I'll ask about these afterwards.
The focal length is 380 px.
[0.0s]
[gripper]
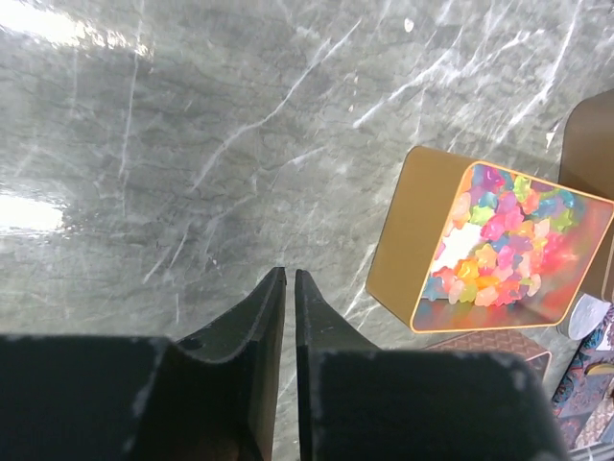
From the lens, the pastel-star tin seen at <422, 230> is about 0.23 m away.
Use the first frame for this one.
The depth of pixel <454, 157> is 0.23 m.
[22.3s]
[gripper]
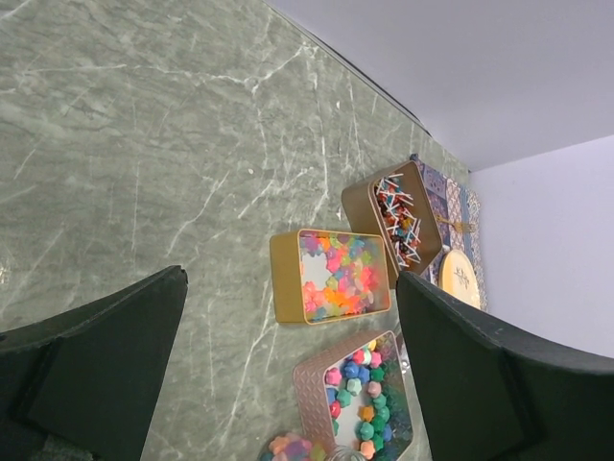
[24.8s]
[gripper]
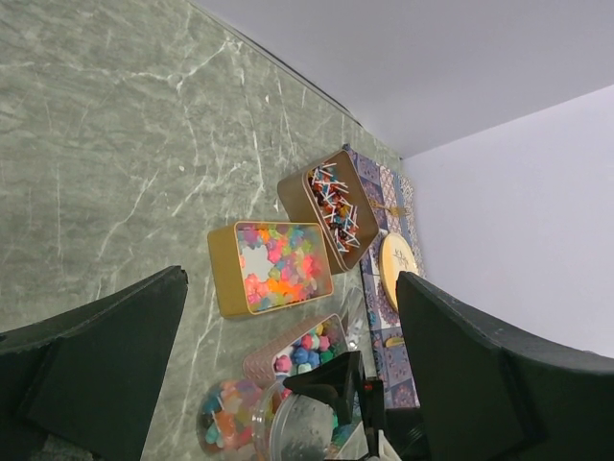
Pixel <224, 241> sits 0.46 m from the camera.
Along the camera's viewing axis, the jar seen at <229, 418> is 0.41 m out.
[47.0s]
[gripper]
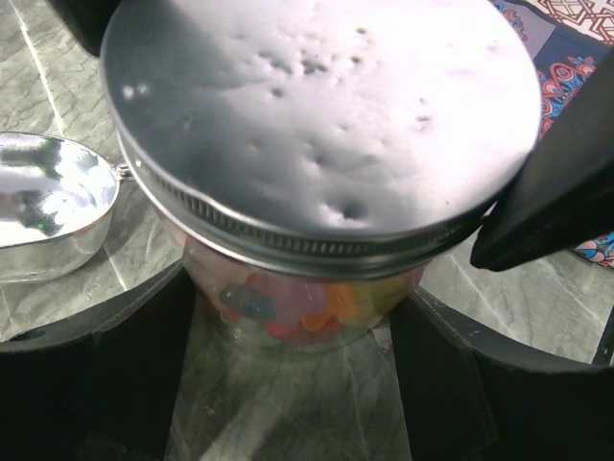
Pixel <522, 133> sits 0.06 m from the camera.
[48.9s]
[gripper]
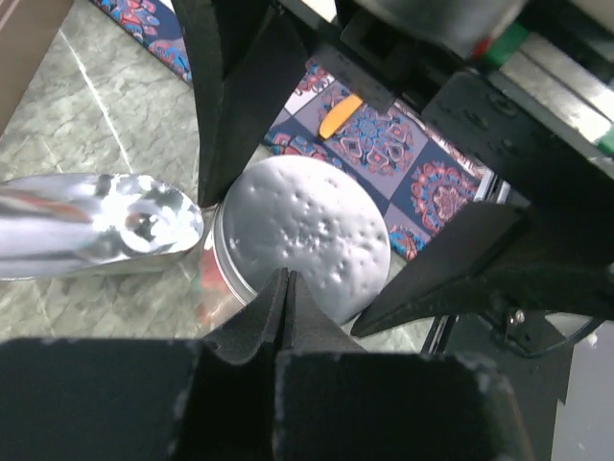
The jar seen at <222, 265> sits 0.15 m from the camera.
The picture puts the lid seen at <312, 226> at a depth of 0.17 m.
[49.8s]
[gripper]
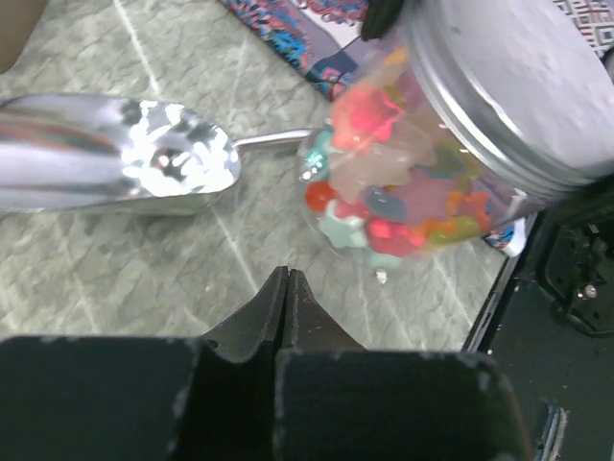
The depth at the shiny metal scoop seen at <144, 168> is 0.17 m.
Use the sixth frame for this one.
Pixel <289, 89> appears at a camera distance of 0.26 m.
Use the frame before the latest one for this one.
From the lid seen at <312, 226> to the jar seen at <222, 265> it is 0.04 m.
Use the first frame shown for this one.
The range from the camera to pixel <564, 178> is 0.33 m.
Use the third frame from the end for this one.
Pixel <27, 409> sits 0.06 m from the camera.
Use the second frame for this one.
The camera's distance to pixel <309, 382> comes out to 0.45 m.
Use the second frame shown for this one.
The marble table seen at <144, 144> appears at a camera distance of 0.38 m.
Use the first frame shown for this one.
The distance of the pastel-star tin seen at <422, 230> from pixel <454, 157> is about 0.05 m.
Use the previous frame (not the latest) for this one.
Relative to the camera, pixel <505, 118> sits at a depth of 0.07 m.
